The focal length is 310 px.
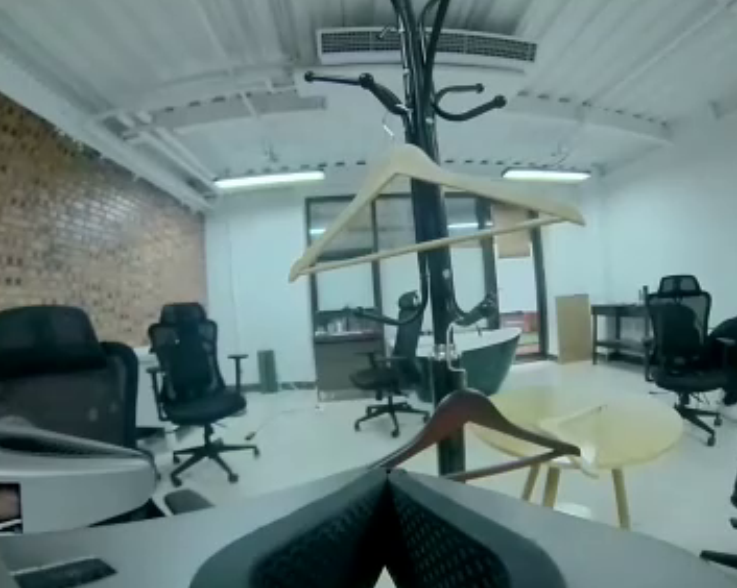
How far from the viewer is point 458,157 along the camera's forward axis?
5867mm

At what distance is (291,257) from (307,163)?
6.166 feet

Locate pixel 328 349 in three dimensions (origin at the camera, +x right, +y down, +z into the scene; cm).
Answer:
(-65.2, 90.4, 513.1)

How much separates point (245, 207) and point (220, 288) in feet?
5.762

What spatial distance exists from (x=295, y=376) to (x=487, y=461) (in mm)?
4221

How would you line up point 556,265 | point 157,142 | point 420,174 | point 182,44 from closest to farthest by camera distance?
point 420,174
point 182,44
point 157,142
point 556,265

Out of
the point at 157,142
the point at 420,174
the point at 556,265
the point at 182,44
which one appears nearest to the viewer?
the point at 420,174

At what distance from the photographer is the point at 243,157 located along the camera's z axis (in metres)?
5.089

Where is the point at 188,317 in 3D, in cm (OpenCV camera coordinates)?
(-180.8, 23.8, 297.1)

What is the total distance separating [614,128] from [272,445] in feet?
20.930

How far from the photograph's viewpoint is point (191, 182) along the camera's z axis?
17.834 ft

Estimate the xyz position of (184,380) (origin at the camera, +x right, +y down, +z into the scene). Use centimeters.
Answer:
(-178.3, 83.5, 279.3)

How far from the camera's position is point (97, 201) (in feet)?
9.596

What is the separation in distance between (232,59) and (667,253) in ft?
22.845

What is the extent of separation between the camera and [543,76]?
3.065m

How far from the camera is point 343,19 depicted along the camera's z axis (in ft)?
7.665

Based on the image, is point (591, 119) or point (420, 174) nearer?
point (420, 174)

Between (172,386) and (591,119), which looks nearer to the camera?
(172,386)

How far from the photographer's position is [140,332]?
3665 millimetres

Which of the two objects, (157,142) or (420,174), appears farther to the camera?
(157,142)

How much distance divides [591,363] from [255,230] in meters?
7.555

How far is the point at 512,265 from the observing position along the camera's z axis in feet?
22.425

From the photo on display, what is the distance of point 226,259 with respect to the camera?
6.152m
